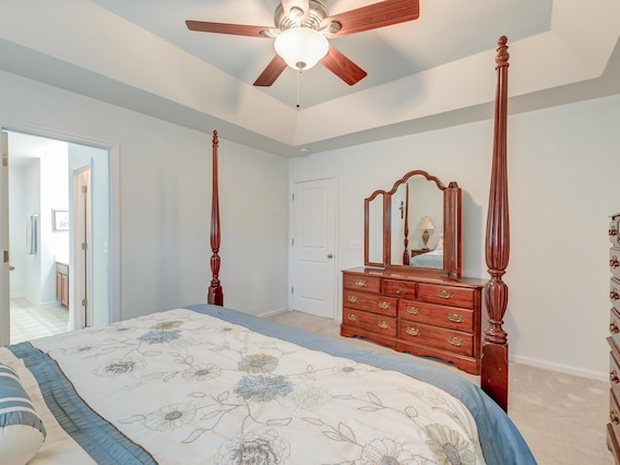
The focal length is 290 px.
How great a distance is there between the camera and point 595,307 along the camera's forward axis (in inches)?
103

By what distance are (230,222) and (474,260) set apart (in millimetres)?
2793

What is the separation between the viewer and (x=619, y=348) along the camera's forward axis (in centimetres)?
144

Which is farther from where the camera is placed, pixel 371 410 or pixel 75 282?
pixel 75 282

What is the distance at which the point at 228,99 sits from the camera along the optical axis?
9.53 feet

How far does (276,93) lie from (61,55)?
183 cm

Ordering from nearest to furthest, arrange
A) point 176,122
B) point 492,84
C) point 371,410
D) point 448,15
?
point 371,410, point 448,15, point 492,84, point 176,122

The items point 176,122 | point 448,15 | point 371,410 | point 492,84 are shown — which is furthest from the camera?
point 176,122

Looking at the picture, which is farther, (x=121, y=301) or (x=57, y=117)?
(x=121, y=301)

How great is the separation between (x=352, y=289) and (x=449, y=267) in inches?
40.8

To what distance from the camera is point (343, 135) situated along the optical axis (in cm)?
345

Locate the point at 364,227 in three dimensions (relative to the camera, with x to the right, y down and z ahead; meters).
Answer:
(0.68, -0.06, 3.80)

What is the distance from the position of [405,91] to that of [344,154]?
127cm

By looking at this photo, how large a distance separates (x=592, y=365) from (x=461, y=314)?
111 cm

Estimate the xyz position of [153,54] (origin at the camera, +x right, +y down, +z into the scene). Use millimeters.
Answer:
(-1244, -1413, 2272)

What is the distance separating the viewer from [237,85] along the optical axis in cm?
289

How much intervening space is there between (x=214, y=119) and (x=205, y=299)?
2006mm

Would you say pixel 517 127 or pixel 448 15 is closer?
pixel 448 15

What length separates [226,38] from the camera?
2.23m

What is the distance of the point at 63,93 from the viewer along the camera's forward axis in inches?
90.4

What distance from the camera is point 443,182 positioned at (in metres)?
3.30

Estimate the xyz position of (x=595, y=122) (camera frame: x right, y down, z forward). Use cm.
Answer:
(241, -93, 262)

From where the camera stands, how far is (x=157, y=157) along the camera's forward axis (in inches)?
116
